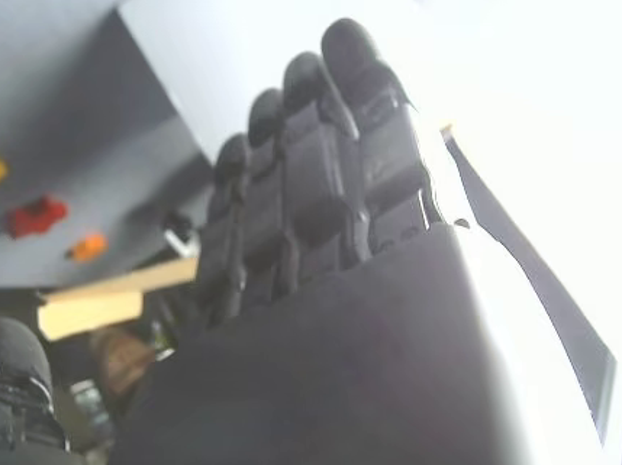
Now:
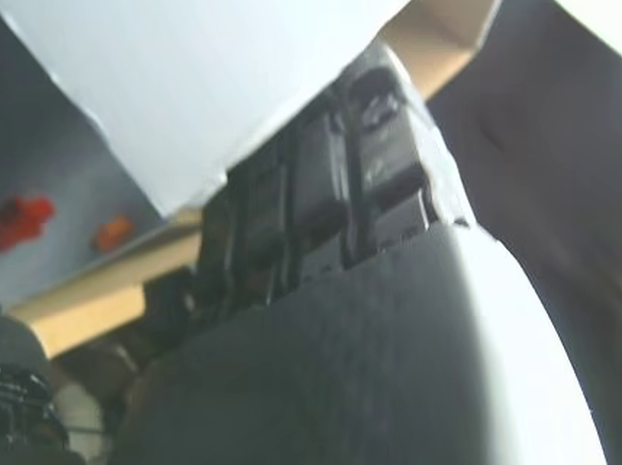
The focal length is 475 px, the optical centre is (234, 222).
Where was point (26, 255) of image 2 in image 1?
[22, 248]
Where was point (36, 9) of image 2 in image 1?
[192, 94]
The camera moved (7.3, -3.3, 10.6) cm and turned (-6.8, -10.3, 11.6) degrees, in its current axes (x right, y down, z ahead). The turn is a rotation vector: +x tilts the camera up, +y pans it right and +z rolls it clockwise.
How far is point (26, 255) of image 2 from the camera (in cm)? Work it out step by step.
Same point in image 1: (22, 248)
Lens distortion: small
Without the rotation = (22, 248) rotated by (6.8, 10.3, -11.6) degrees = (121, 223)
Parallax in x = 121 − 26 = 95 px
Pixels from centre = 121 − 234 = -113 px
Depth = (focal length × move right − pixels from centre × move ahead) ÷ parallax = (475 × 7.3 − (-113) × 10.6) ÷ 95 = (3467.5 − (-1197.8)) ÷ 95 = 4665.3 ÷ 95 = 49.1 cm
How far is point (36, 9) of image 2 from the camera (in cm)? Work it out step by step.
Same point in image 1: (192, 94)
Lens distortion: small
Without the rotation = (192, 94) rotated by (6.8, 10.3, -11.6) degrees = (245, 35)
Parallax in x = 245 − 36 = 209 px
Pixels from centre = 245 − 234 = 11 px
Depth = (focal length × move right − pixels from centre × move ahead) ÷ parallax = (475 × 7.3 − 11 × 10.6) ÷ 209 = (3467.5 − 116.6) ÷ 209 = 3350.9 ÷ 209 = 16.0 cm
